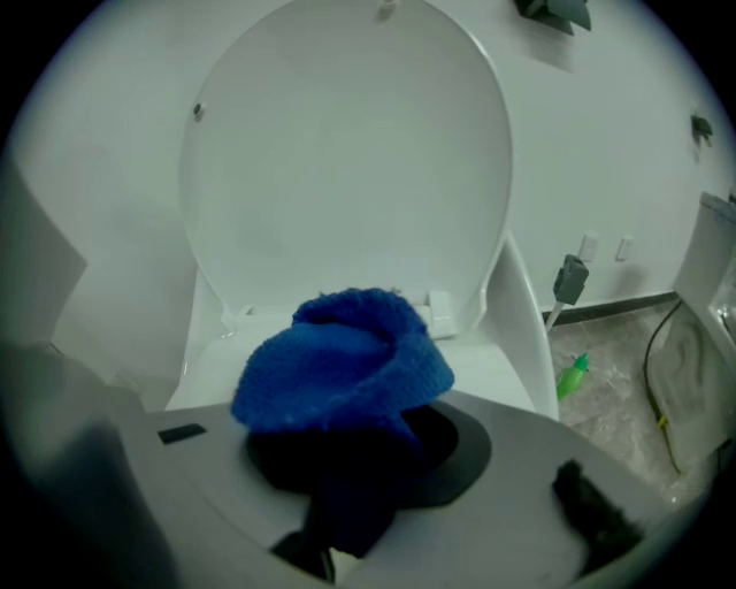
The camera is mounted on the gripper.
Give the depth of the spot at [504, 287] relative to the camera. (Unit: inches) Reply in plain English. -> It's 4.6 inches away.
Distance of the spot at [388, 222] from the lens in inches? Reply in plain English. -> That's 5.2 inches.
Give the pixel coordinates of a hinge. -> [439, 310]
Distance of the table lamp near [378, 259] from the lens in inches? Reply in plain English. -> I'd need a view that shows the table lamp, and this one doesn't.
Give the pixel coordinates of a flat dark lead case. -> I don't see the flat dark lead case anywhere in the frame.
